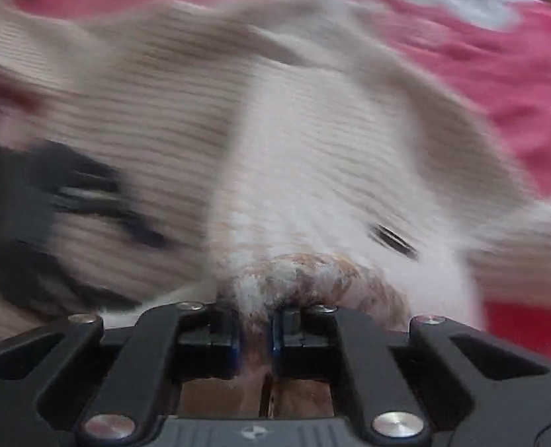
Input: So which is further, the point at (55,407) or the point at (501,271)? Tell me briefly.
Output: Probably the point at (501,271).
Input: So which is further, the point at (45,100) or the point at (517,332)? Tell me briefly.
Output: Probably the point at (45,100).
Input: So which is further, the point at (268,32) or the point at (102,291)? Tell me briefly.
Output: Probably the point at (268,32).
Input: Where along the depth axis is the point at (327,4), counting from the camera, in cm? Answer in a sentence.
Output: Its depth is about 54.3 cm.
